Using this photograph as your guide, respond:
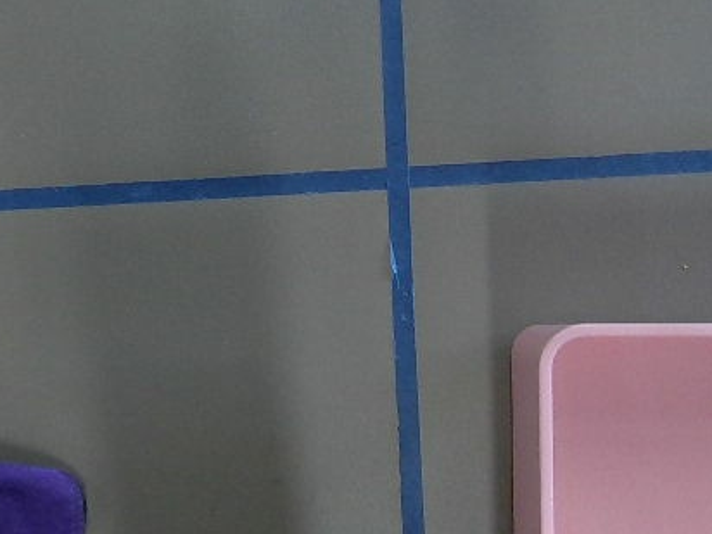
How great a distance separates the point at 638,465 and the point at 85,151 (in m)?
0.293

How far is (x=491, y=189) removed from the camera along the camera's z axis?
0.370 m

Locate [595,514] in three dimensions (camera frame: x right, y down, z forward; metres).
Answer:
(0.108, 0.111, 0.369)

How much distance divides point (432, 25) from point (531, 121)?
0.063 meters

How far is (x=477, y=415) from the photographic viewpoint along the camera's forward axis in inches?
14.64

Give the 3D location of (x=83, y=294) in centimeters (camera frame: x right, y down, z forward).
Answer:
(-12.9, 1.3, 37.3)

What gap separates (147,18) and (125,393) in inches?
7.00

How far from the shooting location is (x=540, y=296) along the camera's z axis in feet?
1.216

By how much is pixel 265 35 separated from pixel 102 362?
6.78 inches

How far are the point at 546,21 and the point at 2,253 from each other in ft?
0.907

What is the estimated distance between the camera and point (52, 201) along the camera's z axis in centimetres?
37.3

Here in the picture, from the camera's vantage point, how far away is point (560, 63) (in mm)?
369

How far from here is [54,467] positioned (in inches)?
14.79

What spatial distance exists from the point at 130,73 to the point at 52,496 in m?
0.202

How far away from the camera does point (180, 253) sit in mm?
372

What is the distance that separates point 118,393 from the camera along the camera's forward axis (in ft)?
1.228

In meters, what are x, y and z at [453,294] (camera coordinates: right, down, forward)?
(0.045, 0.013, 0.371)

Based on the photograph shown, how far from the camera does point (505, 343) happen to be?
0.371 metres
